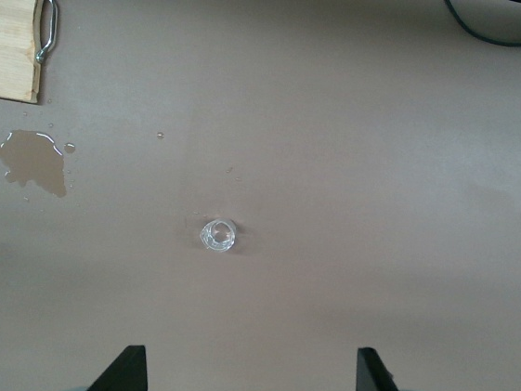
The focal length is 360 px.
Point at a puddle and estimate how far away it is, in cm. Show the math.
Position in the image: (31, 155)
Edge pixels: (24, 185), (39, 133)
Size in the image = √((39 - 24)² + (185 - 133)²) = 54 px
True size ≈ 8.9 cm
Distance from the camera = focal length · true size / size in the image = 360 · 8.9 / 54 = 59.3 cm
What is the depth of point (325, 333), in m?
0.624
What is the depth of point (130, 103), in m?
0.564
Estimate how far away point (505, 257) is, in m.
0.612
